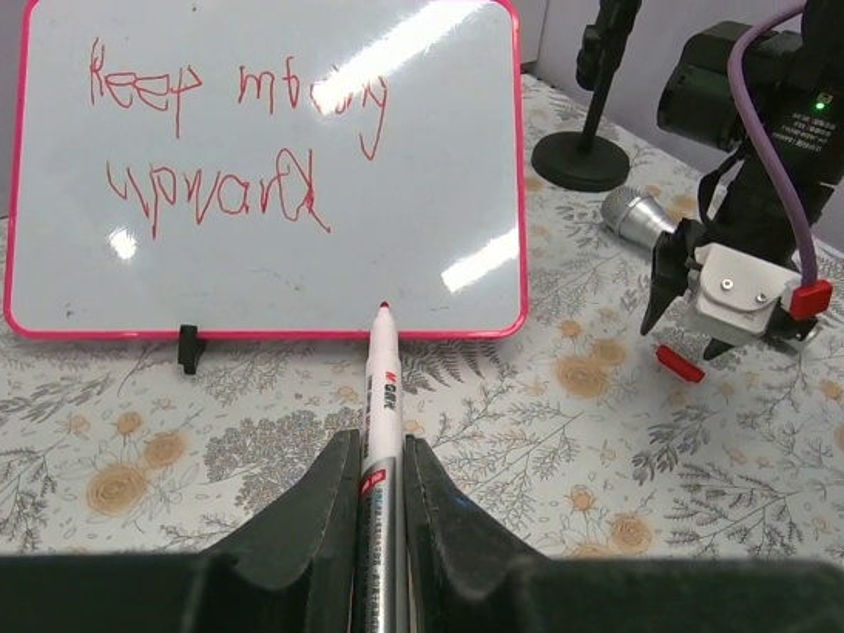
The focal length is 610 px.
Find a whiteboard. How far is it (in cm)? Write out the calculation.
Location: (263, 301)
Endpoints: (13, 186), (523, 186)
Size in the image = 523 - 13 = 510 px
True size ~ 41.8 cm
Depth = focal length * true size / size in the image = 610 * 41.8 / 510 = 50.0 cm
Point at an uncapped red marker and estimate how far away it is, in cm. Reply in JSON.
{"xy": [375, 388], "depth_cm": 15.5}
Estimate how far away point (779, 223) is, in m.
0.381
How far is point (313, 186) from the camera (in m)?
0.493
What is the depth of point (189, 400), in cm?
46.7
